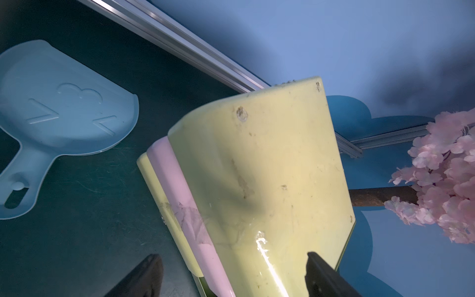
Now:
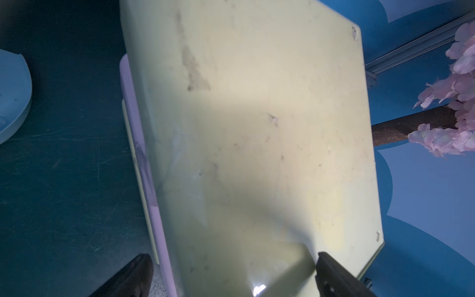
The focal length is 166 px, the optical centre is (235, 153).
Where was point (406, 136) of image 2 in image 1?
[383, 203]
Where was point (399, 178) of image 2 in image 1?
[377, 240]
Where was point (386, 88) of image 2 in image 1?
[369, 161]
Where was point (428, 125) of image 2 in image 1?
[398, 198]
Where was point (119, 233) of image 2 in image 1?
[160, 235]
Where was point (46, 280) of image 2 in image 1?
[104, 260]
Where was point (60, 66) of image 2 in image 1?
[154, 104]
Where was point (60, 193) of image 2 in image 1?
[130, 193]
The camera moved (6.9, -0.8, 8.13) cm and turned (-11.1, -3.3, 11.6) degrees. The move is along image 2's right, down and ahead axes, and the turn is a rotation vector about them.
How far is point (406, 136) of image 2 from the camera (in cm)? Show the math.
Match in image 1: (383, 203)
Lens distortion: small
Corrected for the turn = (383, 203) rotated by (11.1, 3.3, -11.6) degrees = (402, 139)
Shift in x = 402 - 406 = -4 px, too small to triangulate
Depth by eye ≈ 38.9 cm
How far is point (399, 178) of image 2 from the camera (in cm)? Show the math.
Match in image 1: (377, 240)
Lens distortion: small, but non-square pixels can throw off triangulation
Depth by eye ≈ 55.3 cm
